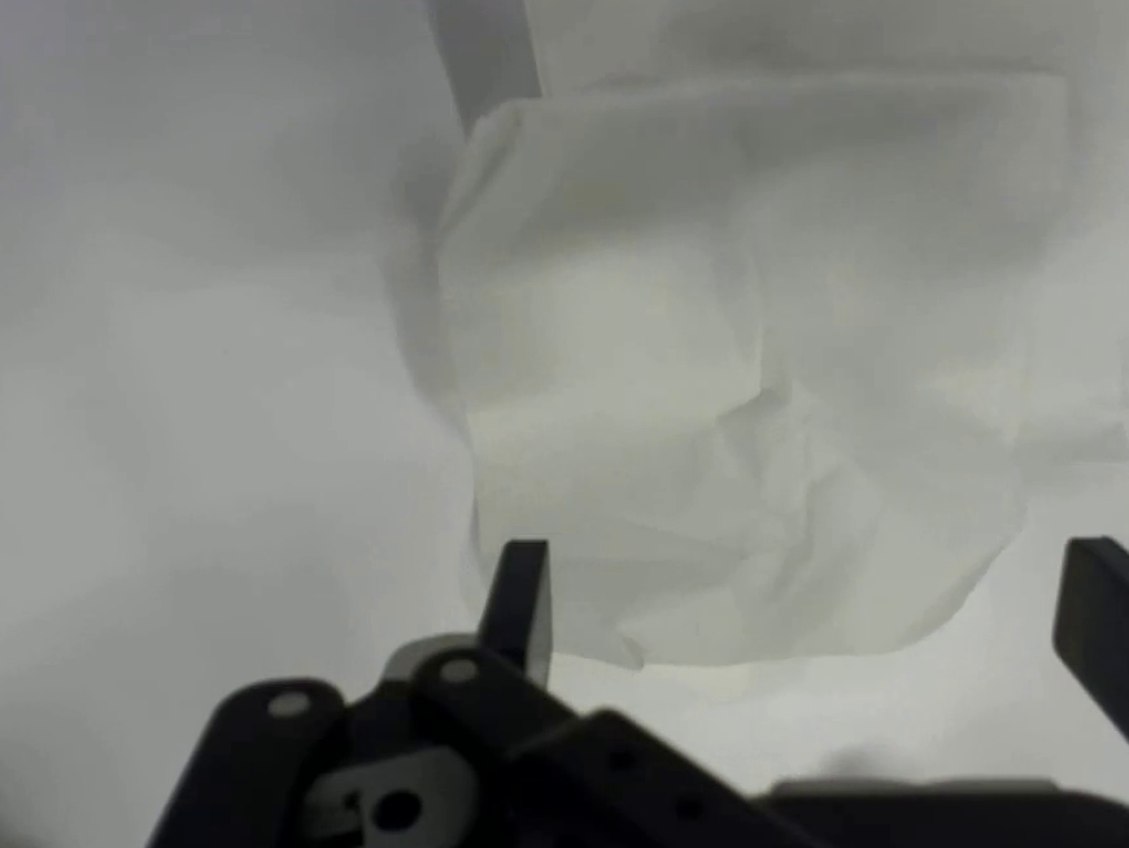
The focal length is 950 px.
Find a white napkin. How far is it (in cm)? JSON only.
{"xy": [744, 249], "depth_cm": 18.8}
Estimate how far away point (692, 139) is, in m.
0.181
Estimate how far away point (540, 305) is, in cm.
18.9
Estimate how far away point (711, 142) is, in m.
0.182
